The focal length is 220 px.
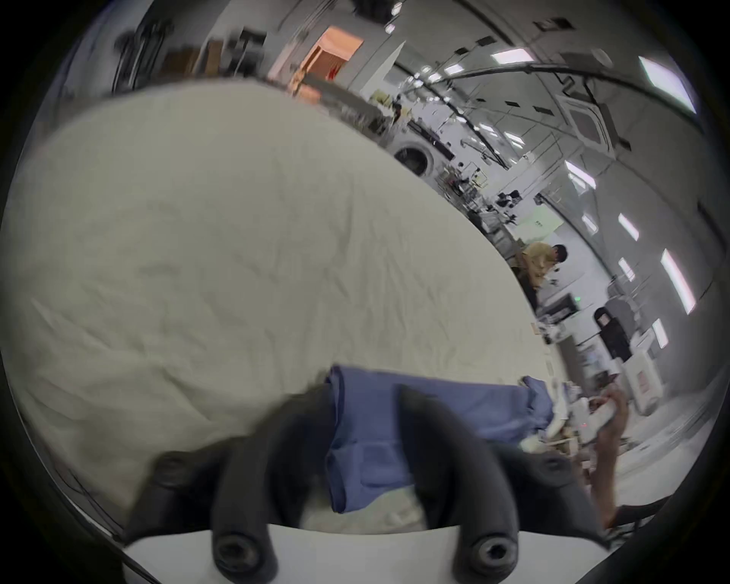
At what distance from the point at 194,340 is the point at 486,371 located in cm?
40.3

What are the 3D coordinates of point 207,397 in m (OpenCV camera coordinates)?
(-0.091, 0.060, 0.092)

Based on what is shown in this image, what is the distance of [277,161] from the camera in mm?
271

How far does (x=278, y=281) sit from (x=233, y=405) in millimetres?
103

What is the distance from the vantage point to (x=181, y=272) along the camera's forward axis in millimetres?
116

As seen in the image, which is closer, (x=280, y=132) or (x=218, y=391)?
(x=218, y=391)

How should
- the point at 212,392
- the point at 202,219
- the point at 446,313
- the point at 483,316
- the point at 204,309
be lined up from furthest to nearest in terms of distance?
the point at 483,316 → the point at 446,313 → the point at 202,219 → the point at 204,309 → the point at 212,392

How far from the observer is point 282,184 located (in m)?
0.247

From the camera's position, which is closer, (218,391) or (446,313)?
(218,391)

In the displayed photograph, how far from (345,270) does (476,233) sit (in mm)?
1080

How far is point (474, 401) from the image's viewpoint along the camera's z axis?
0.179 metres

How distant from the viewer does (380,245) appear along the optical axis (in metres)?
0.311

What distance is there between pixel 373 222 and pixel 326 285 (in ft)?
0.600

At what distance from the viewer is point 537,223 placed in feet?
14.093

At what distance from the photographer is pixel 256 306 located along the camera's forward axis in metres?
0.145

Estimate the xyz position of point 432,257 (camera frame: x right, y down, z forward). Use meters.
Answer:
(0.134, -0.070, 0.415)

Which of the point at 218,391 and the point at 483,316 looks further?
the point at 483,316

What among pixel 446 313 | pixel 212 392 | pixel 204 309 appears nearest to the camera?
pixel 212 392

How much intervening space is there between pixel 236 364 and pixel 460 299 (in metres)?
0.394

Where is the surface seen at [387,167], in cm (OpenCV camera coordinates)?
(7.3, -41.6, 63.9)

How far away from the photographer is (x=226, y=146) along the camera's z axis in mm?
218

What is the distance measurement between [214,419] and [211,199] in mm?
190

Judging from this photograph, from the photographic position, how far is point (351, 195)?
34.7 cm
